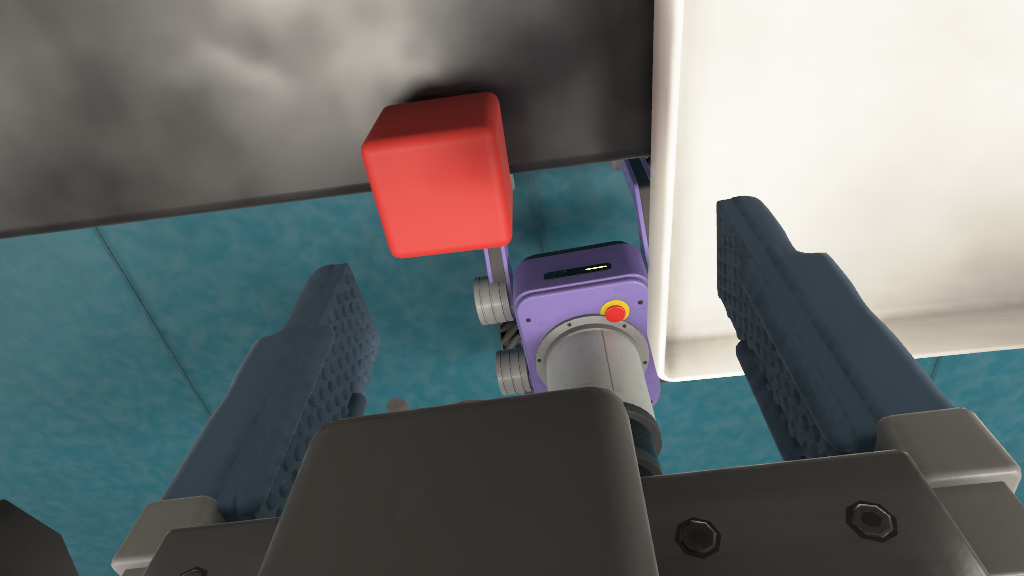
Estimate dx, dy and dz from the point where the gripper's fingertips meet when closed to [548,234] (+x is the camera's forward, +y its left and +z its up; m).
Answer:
(1.187, -0.077, 0.119)

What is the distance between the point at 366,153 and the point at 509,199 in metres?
0.06

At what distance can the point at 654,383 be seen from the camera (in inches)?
41.79

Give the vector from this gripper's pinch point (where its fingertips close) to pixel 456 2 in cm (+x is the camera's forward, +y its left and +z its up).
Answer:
(7.6, 2.8, 11.1)

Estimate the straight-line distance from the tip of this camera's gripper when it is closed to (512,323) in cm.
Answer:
128.4

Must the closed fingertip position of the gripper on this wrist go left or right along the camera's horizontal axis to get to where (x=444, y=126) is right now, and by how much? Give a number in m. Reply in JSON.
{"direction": "left", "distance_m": 0.031}

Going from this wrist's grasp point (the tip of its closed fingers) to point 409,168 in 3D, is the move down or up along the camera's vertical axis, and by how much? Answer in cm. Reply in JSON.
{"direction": "up", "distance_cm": 4.2}

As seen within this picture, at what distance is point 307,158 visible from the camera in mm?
272

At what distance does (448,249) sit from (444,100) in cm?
6.3

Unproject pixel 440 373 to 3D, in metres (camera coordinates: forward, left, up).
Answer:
(1.589, 0.193, -0.231)

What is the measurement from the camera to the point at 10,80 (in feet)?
0.83

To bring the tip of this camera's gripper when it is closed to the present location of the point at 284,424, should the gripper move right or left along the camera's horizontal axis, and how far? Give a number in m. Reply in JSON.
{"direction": "left", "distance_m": 0.048}

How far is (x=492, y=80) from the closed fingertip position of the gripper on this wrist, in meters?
0.13

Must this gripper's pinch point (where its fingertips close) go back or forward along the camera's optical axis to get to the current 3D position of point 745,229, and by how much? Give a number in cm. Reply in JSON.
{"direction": "back", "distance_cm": 2.8}

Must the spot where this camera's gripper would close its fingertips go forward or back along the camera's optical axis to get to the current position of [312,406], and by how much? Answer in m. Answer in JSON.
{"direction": "back", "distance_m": 0.033}

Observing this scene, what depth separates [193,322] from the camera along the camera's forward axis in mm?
1493

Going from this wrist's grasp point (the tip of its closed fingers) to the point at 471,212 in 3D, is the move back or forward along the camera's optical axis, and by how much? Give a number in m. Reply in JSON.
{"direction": "forward", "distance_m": 0.073}

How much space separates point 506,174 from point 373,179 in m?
0.06

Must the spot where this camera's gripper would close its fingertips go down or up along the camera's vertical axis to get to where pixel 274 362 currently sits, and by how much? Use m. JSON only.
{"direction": "down", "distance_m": 0.019}

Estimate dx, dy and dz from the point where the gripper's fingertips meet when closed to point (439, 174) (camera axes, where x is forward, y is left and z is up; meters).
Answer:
(0.064, 0.033, 0.040)
